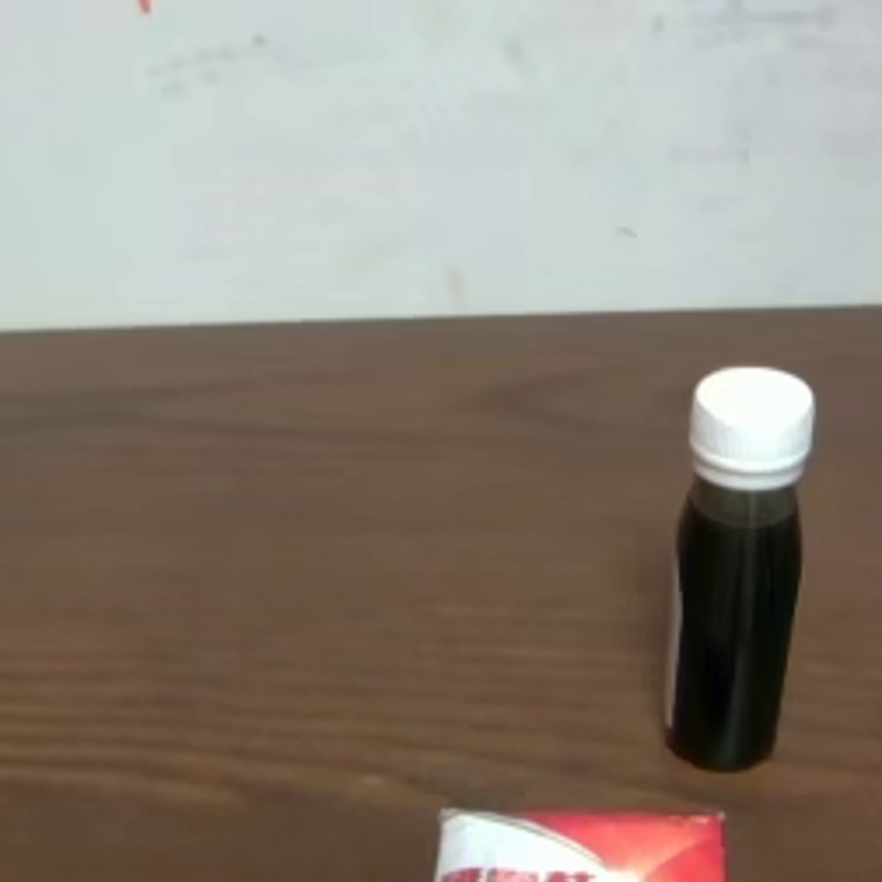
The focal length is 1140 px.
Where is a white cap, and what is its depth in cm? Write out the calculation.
Location: (750, 404)
Endpoints: (691, 428), (810, 428)
Size in the image = 810 - 691 = 119 px
Real size ≈ 2.8 cm
Distance from the camera = focal length * real size / size in the image = 1140 * 2.8 / 119 = 26.8 cm
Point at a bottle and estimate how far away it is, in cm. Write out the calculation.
Location: (736, 589)
Endpoints: (677, 563), (799, 574)
Size in the image = sqrt((799 - 677)^2 + (574 - 563)^2) = 122 px
Real size ≈ 3.1 cm
Distance from the camera = focal length * real size / size in the image = 1140 * 3.1 / 122 = 29.0 cm
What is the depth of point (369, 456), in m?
0.489
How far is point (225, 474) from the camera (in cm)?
48.6
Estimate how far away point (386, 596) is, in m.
0.409
